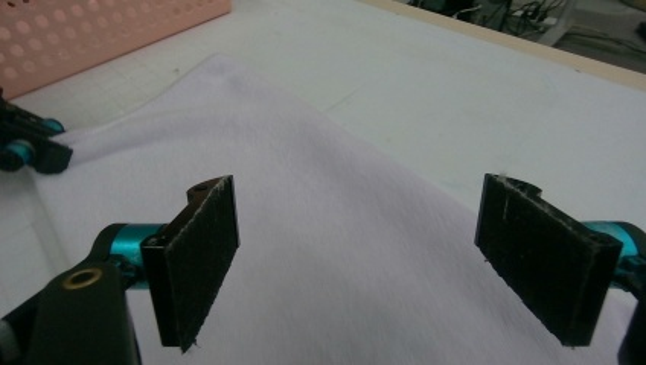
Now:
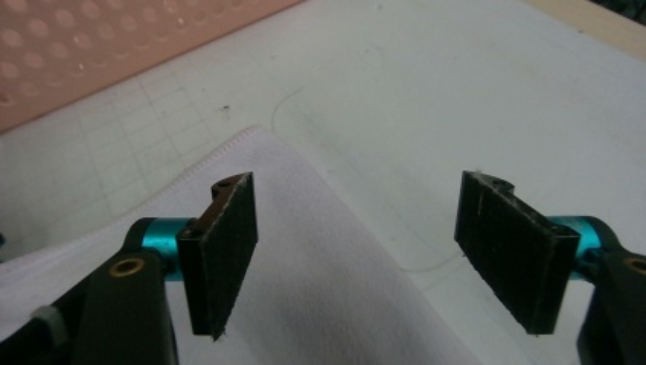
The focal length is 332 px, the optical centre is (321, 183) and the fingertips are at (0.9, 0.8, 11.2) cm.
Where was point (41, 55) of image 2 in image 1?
[41, 41]
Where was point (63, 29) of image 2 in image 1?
[58, 23]
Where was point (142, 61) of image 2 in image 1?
[118, 49]
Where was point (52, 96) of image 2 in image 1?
[46, 73]
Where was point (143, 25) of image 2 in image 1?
[127, 19]
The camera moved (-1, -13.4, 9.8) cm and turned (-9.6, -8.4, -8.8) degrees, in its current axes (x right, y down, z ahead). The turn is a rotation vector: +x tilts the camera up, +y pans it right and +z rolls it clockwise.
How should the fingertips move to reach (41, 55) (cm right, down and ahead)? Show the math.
In image 1: (41, 41)
Lens distortion: small
With the camera's turn undone = (41, 41) rotated by (9.6, 8.4, 8.8) degrees = (122, -50)
Shift in y = -50 - 55 = -105 px
Pixels from centre = -50 - 183 = -233 px
Depth = (focal length * move down - pixels from centre * move ahead) / shift = (332 * (-13.4) - (-233) * 9.8) / (-105) = (-4448.8 - (-2283.4)) / (-105) = -2165.4 / (-105) = 20.6 cm
Right of the camera ~ -17.6 cm
Down from the camera ~ -8.1 cm
From the fingertips = (right, down, depth) - fingertips = (-17.6, -8.1, 20.6) - (0.9, 0.8, 11.2) = (-18.5, -8.9, 9.4) cm
Between the fingers? no
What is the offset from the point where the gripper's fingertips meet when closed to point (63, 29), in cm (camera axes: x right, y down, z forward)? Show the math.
In image 1: (58, 23)
Lens distortion: small
With the camera's turn undone = (58, 23) rotated by (9.6, 8.4, 8.8) degrees = (138, -69)
Shift in y = -69 - 29 = -98 px
Pixels from centre = -69 - 183 = -252 px
Depth = (focal length * move down - pixels from centre * move ahead) / shift = (332 * (-13.4) - (-252) * 9.8) / (-98) = (-4448.8 - (-2469.6)) / (-98) = -1979.2 / (-98) = 20.2 cm
Right of the camera ~ -15.9 cm
Down from the camera ~ -9.5 cm
From the fingertips = (right, down, depth) - fingertips = (-15.9, -9.5, 20.2) - (0.9, 0.8, 11.2) = (-16.8, -10.3, 9.0) cm
Between the fingers? no
